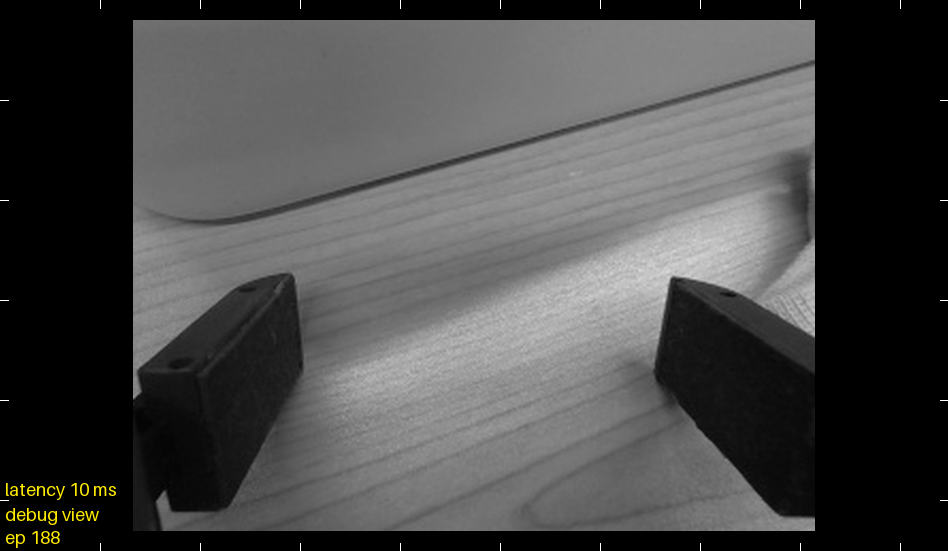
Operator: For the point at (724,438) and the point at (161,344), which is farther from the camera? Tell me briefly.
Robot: The point at (161,344), I'd say.
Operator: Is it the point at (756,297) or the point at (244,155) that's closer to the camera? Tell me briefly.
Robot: The point at (244,155), by the look of it.
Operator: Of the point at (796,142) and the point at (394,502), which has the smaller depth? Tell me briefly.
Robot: The point at (394,502), by the look of it.
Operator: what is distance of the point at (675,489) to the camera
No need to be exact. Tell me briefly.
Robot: It's about 4 inches away.
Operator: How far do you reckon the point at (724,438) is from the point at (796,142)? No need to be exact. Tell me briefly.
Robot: About 4 inches apart.
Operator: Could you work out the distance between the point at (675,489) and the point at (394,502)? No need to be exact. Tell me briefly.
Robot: Around 2 inches, point to point.
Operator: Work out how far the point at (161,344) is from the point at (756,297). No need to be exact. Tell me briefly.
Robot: About 6 inches, straight-line.
